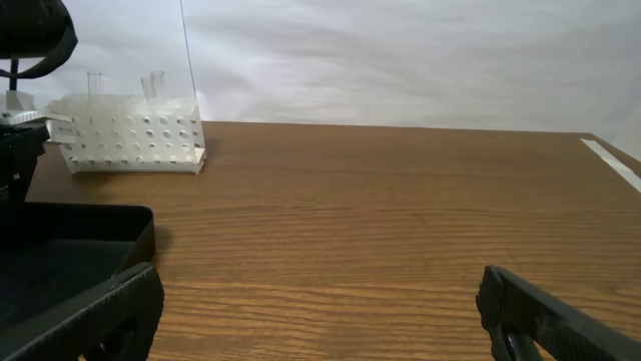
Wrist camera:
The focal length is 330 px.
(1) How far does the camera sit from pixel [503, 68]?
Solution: 0.577 meters
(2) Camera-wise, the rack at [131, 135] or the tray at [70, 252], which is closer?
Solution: the tray
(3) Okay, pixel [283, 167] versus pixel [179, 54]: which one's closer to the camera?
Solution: pixel [283, 167]
